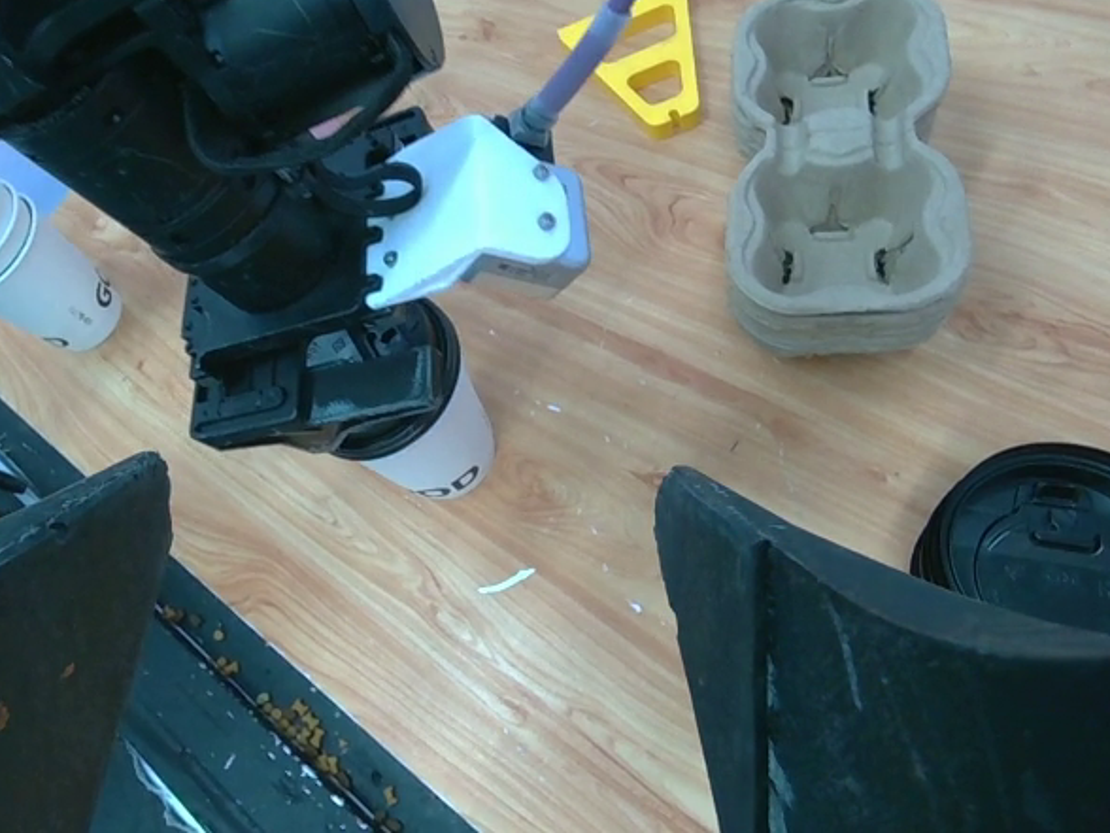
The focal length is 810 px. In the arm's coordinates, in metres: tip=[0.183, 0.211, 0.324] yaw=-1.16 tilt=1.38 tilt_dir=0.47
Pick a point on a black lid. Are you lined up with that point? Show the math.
Black lid: at (1065, 539)
Spot straight below the gripper: (632, 684)
Error right in the picture ≈ 0.182 m
Error up in the picture ≈ 0.036 m
Picture right, in the arm's axes = (cos(yaw), sin(yaw)) = (cos(-1.16), sin(-1.16)) = (0.399, -0.917)
Picture up, in the arm's axes = (-sin(yaw), cos(yaw)) = (0.917, 0.399)
Move = error right × picture right + error up × picture up = 0.182 × (0.399, -0.917) + 0.036 × (0.917, 0.399) = (0.106, -0.153) m
Goal = tip + move = (0.183, 0.211) + (0.106, -0.153) = (0.289, 0.058) m
Length of the move = √(0.106² + (-0.153)²) = 0.186 m
Lined up (within 0.02 m)? 0.186 ≥ 0.02, so no
